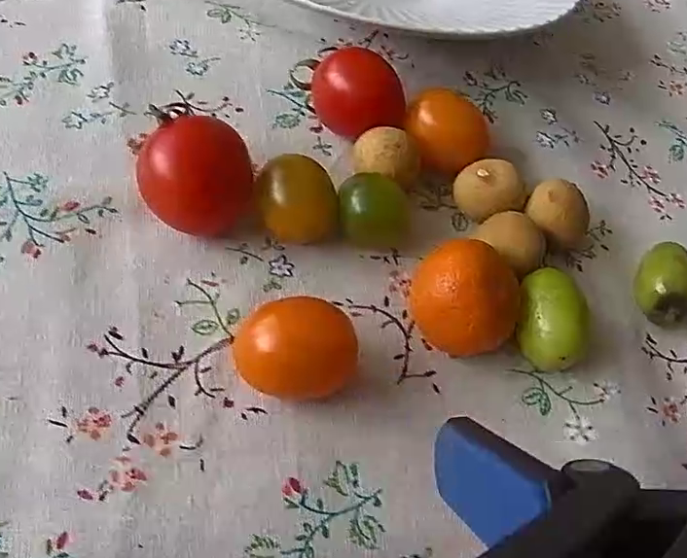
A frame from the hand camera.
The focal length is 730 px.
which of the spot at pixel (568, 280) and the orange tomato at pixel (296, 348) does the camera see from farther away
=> the spot at pixel (568, 280)
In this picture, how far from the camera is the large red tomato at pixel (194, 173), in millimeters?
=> approx. 220 millimeters
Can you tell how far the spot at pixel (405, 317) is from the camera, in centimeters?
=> approx. 23.9 centimeters
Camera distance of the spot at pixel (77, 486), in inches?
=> approx. 7.1 inches
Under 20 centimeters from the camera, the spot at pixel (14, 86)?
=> no
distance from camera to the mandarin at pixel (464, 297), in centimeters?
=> approx. 21.4 centimeters
